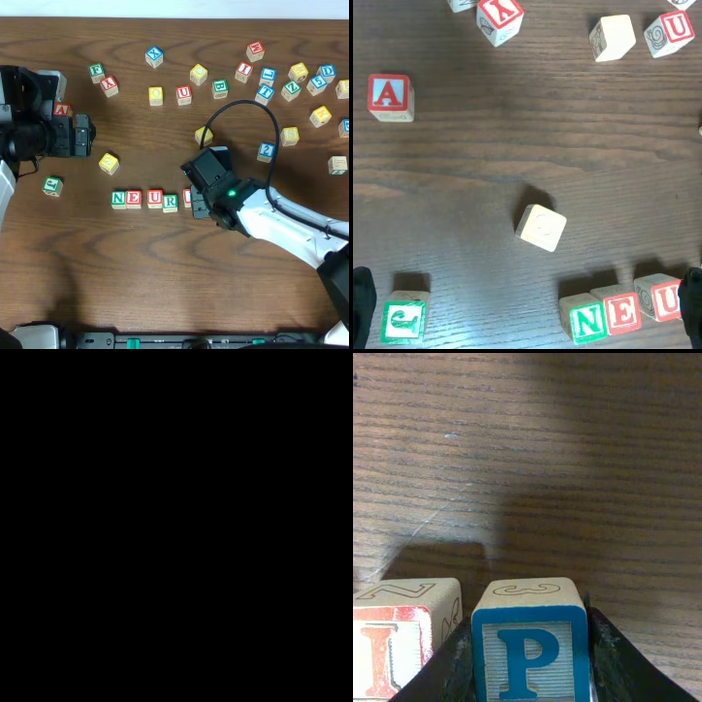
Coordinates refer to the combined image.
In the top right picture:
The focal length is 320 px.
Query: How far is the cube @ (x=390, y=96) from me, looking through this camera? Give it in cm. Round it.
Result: I'd estimate 24 centimeters.
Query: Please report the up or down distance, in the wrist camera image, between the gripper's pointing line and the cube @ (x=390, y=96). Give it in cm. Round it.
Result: 2 centimeters up in the tool frame.
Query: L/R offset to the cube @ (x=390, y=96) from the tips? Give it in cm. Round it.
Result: About 10 centimeters left.
